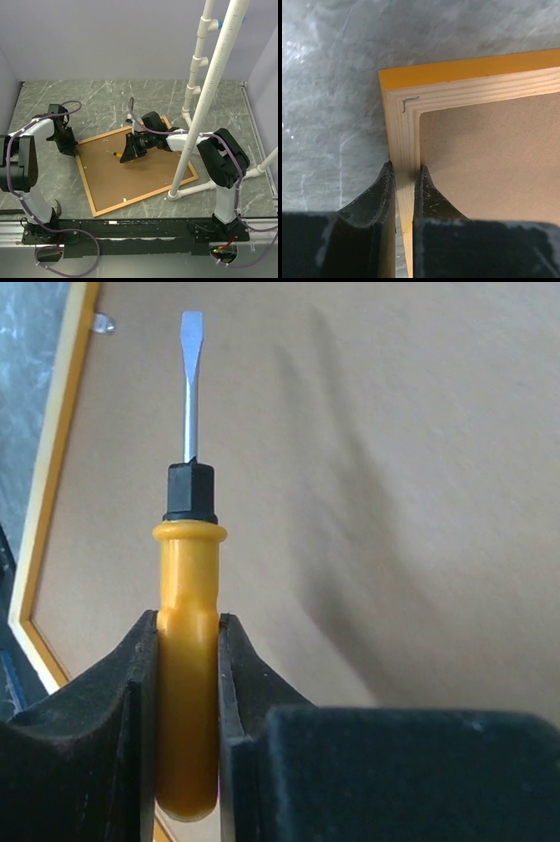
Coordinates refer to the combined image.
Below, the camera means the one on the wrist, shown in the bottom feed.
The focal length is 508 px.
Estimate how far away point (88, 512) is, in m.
0.28
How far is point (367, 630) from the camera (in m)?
0.16
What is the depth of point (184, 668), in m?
0.12
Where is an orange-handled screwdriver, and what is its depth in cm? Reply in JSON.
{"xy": [188, 632], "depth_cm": 12.0}
